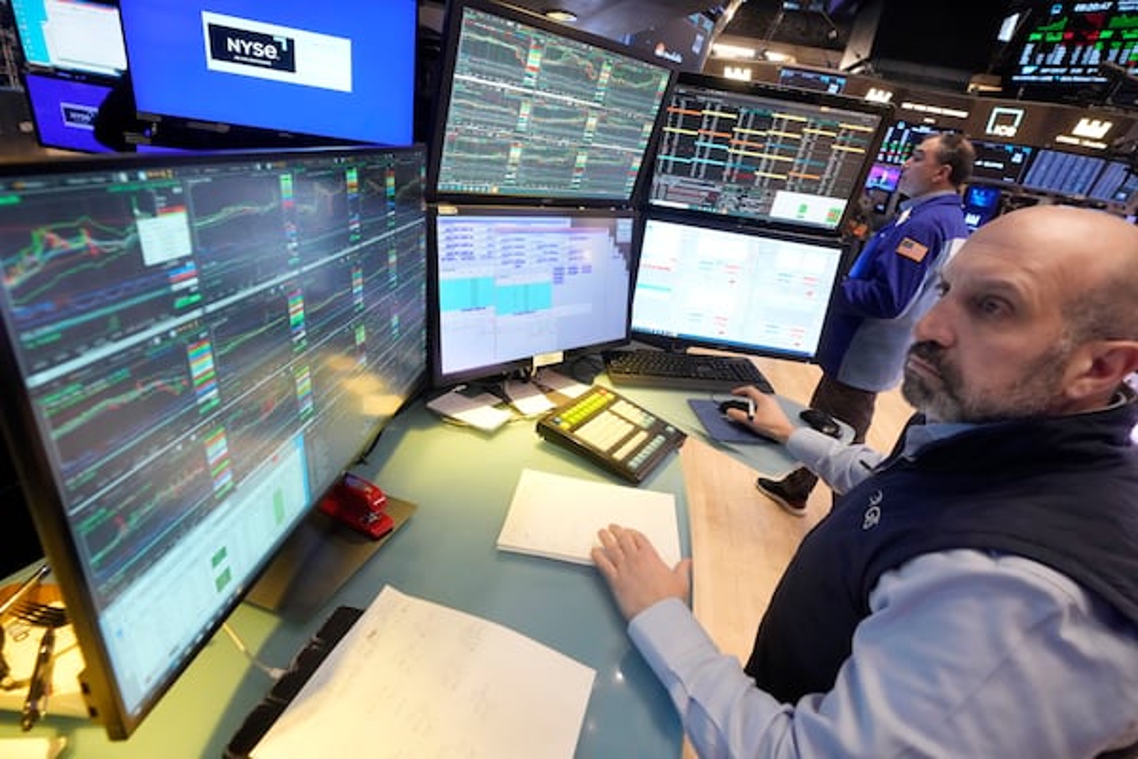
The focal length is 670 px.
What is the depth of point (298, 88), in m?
1.137
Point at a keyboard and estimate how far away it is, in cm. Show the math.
Pixel: (683, 370)
Edge pixels: (605, 365), (769, 382)
Span in pixels = sqrt((769 - 605)**2 + (382 - 365)**2) = 165 px
Actual span ~ 38.2 cm
Distance = focal length * actual span / span in pixels = 670 * 38.2 / 165 = 155.1 cm
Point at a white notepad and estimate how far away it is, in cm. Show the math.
Pixel: (583, 515)
Edge pixels: (507, 515), (676, 518)
Span in pixels = sqrt((676 - 507)**2 + (518 - 515)**2) = 169 px
Actual span ~ 25.8 cm
Distance = focal length * actual span / span in pixels = 670 * 25.8 / 169 = 102.3 cm
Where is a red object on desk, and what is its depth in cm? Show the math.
Pixel: (359, 505)
Edge pixels: (332, 488), (393, 528)
Span in pixels = sqrt((393 - 332)**2 + (528 - 488)**2) = 73 px
Actual span ~ 10.2 cm
Distance = focal length * actual span / span in pixels = 670 * 10.2 / 73 = 93.6 cm
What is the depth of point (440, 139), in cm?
110.3
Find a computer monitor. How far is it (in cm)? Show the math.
Pixel: (765, 152)
Edge pixels: (659, 148), (873, 156)
Span in pixels = sqrt((873 - 659)**2 + (156 - 148)**2) = 214 px
Actual span ~ 48.3 cm
Distance = focal length * actual span / span in pixels = 670 * 48.3 / 214 = 151.2 cm
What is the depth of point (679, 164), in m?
1.520
